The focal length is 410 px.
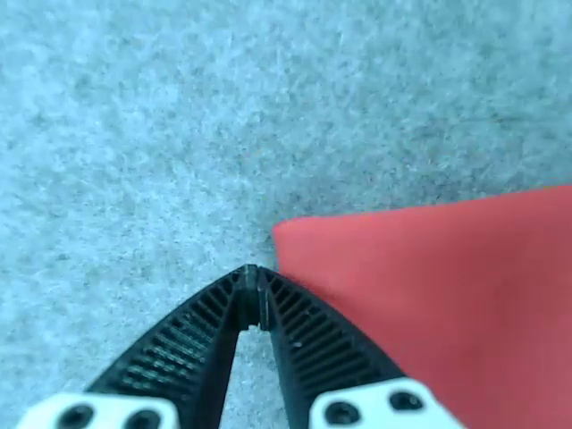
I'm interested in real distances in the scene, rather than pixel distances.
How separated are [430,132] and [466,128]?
0.44 inches

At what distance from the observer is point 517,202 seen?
0.421ft

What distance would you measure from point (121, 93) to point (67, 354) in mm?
88

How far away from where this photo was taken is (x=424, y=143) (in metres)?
0.126

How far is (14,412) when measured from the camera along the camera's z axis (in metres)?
0.142

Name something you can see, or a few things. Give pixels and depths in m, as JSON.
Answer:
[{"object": "grey table", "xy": [161, 107], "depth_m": 0.122}, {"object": "red shirt", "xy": [447, 286], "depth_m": 0.131}]

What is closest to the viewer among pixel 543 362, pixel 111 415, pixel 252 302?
pixel 111 415

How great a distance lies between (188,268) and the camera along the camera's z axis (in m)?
0.132

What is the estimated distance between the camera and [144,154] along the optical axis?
0.407ft

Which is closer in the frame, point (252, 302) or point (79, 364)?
point (252, 302)

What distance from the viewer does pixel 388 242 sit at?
0.128 m

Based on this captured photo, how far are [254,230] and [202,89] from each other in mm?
45

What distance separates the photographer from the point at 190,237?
0.425 ft

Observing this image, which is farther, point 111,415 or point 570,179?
point 570,179

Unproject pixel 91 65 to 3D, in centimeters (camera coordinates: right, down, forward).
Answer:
(-5.4, -4.2, 11.9)

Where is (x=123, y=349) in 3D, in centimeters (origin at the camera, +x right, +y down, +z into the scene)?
(-5.2, 4.7, 13.8)

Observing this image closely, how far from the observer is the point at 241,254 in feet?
0.430

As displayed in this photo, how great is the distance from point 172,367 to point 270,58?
8.7 centimetres
